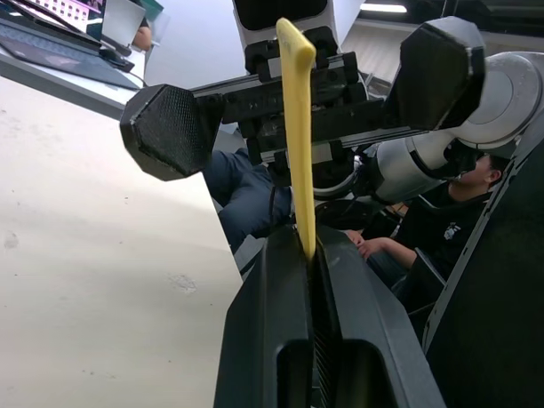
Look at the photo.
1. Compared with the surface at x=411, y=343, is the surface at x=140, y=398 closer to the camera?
No
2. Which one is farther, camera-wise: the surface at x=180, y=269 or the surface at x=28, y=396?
surface at x=180, y=269
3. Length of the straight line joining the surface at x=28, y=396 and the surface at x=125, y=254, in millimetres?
150
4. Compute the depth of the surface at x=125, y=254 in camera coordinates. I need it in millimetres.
324
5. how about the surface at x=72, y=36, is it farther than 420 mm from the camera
Yes
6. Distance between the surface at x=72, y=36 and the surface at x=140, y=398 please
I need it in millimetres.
1020
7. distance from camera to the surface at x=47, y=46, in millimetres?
840
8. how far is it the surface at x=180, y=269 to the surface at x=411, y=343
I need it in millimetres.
310
